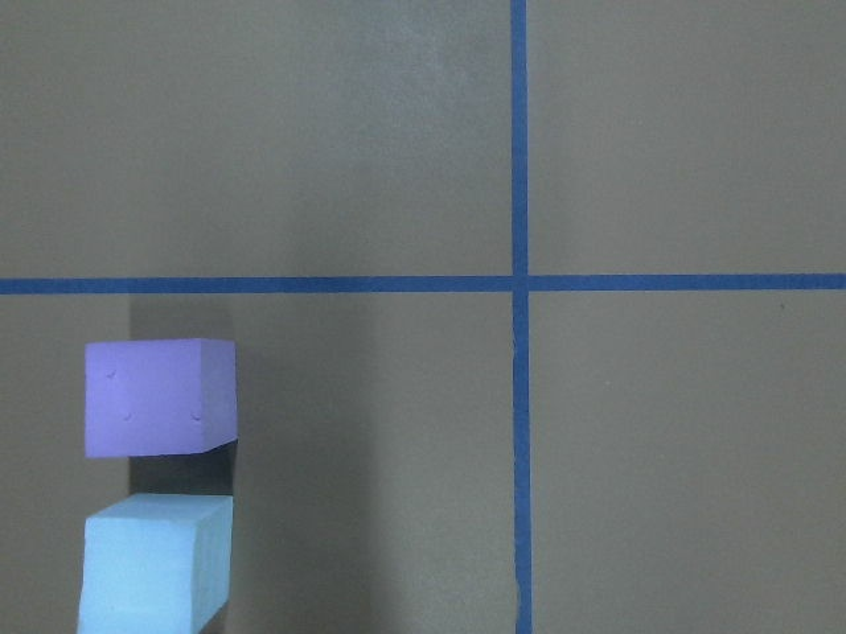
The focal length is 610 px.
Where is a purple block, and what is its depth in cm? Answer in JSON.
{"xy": [160, 396], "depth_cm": 31.9}
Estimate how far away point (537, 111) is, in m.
0.394
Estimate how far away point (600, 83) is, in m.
0.395
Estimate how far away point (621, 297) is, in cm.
38.5
